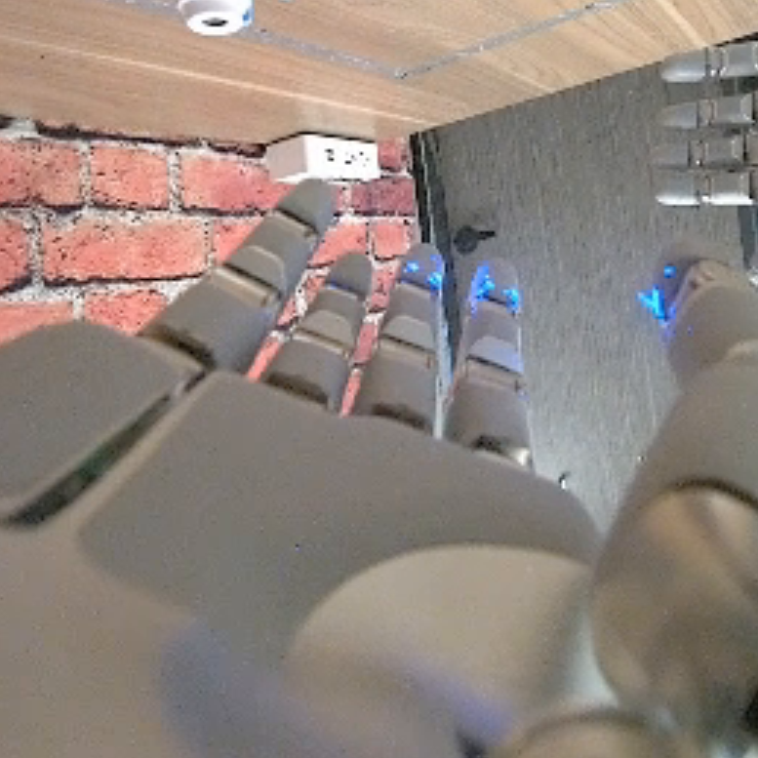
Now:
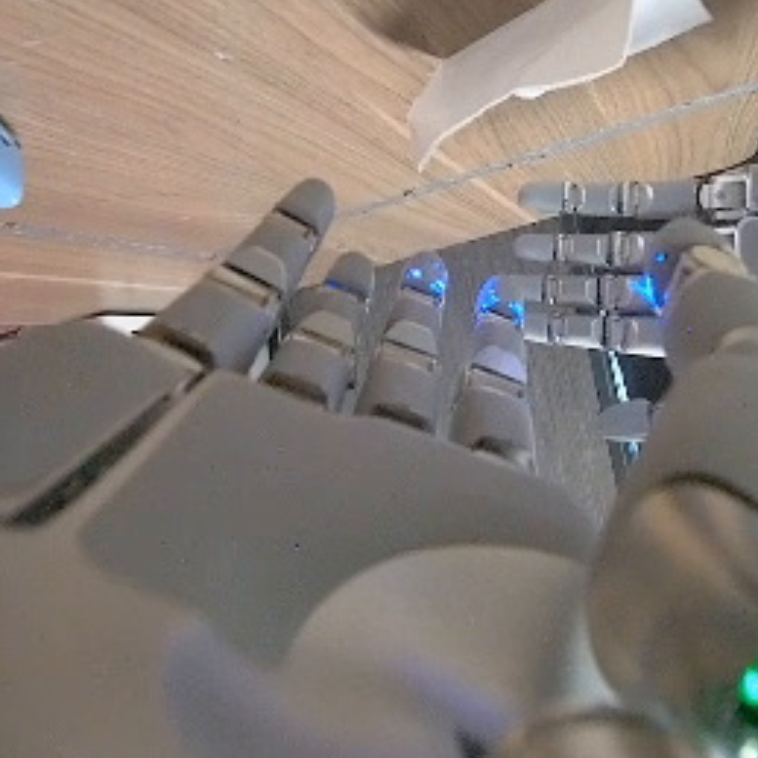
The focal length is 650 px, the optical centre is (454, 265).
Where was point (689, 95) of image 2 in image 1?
out of view
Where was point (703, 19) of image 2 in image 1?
out of view
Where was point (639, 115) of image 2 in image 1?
out of view
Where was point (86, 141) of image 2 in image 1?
out of view
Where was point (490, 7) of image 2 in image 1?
out of view
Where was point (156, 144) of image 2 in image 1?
out of view
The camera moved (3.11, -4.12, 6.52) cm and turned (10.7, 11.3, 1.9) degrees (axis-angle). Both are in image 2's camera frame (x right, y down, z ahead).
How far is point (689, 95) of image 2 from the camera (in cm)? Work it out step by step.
Match in image 1: out of view, so can't triangulate
Depth by eye ≈ 41.5 cm
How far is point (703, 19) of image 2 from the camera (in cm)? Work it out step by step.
Match in image 1: out of view, so can't triangulate
Depth by eye ≈ 31.2 cm
